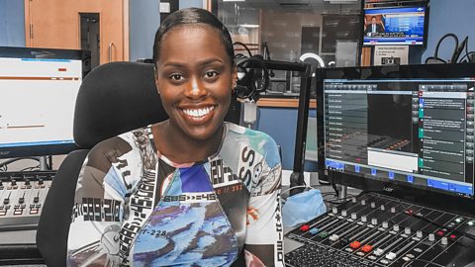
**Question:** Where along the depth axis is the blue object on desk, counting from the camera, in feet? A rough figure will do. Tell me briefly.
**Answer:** Roughly 6 ft.

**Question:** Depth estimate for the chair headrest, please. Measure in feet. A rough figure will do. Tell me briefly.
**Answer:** 5 ft or so.

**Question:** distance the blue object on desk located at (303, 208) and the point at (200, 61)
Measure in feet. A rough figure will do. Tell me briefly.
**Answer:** About 2 ft apart.

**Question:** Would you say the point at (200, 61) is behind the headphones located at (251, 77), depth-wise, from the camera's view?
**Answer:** no

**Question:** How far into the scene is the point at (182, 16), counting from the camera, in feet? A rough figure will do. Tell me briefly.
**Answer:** Around 5 ft.

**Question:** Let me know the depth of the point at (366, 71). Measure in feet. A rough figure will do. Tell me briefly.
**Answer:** About 6 ft.

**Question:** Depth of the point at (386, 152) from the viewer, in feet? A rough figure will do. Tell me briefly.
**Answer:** Approximately 6 ft.

